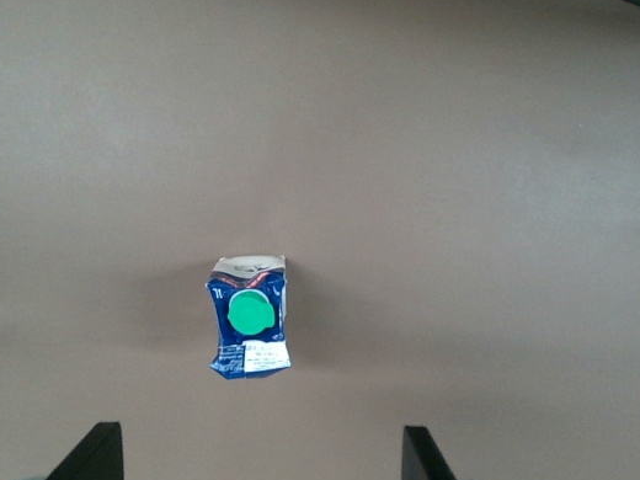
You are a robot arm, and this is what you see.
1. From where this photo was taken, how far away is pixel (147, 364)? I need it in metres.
0.542 metres
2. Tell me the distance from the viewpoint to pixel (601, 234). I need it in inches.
22.9 inches
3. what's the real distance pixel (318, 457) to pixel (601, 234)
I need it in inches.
17.1 inches
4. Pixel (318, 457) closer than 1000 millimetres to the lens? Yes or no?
yes
